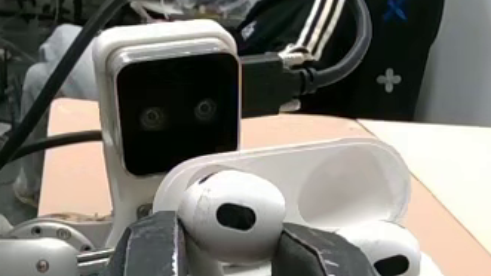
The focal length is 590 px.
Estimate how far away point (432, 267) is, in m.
0.139
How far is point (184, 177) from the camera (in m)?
0.119
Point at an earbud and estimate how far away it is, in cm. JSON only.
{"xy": [393, 251], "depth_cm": 13.0}
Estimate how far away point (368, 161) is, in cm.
13.5
